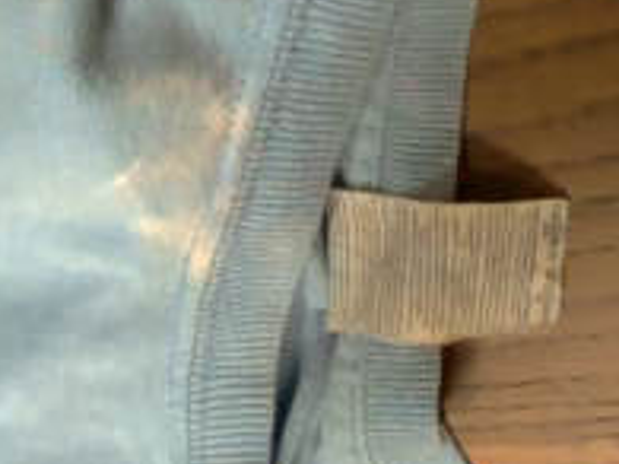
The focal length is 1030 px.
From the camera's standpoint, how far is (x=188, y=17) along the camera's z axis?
17.3 cm

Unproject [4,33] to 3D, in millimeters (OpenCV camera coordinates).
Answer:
(-50, -33, 173)

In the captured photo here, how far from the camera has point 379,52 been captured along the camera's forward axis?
178mm

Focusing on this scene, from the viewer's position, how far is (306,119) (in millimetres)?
179

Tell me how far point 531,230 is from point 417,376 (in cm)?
4.0

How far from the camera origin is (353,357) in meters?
0.208

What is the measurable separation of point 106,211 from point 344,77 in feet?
0.152

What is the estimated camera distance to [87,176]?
176mm

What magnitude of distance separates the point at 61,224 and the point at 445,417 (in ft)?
0.285

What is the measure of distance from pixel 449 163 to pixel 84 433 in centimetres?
8.5

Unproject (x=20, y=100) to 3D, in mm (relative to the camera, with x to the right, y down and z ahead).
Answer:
(-47, -22, 175)

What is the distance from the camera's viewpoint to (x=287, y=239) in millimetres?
186

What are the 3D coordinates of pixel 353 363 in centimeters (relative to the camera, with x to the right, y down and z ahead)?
(0.9, 2.6, 20.9)

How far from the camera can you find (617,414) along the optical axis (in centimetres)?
20.0

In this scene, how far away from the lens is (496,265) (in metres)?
0.193

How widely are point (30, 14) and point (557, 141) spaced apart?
0.092m

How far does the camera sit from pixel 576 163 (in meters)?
0.180
